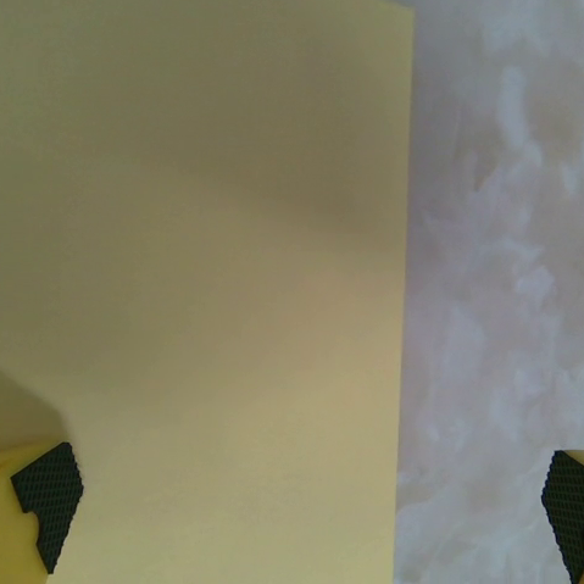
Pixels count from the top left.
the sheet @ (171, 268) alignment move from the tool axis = 3.0 cm left, then 3.2 cm up
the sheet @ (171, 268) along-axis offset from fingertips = 2.4 cm
